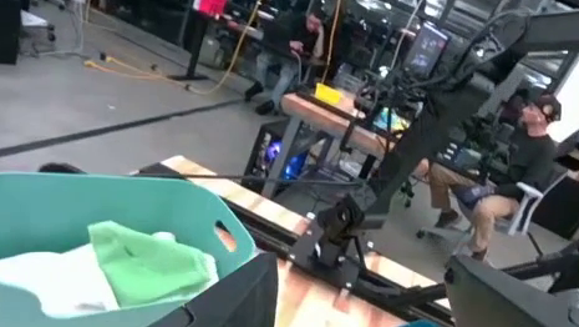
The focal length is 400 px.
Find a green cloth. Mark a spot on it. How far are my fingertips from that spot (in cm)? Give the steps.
Where the fingertips would meet: at (368, 271), depth ≈ 11.0 cm
Green cloth: at (156, 267), depth ≈ 46.2 cm
Ahead = object depth - fingertip depth = 46.2 - 11.0 = 35.2 cm
Right of the fingertips ≈ -21.1 cm
Down from the fingertips ≈ 5.8 cm
Straight-line distance = sqrt(ahead^2 + right^2 + down^2) = sqrt(35.2^2 + (-21.1)^2 + 5.8^2) = 41.4 cm
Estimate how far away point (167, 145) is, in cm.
289.7
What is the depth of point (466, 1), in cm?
407.0
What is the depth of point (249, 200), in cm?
85.3
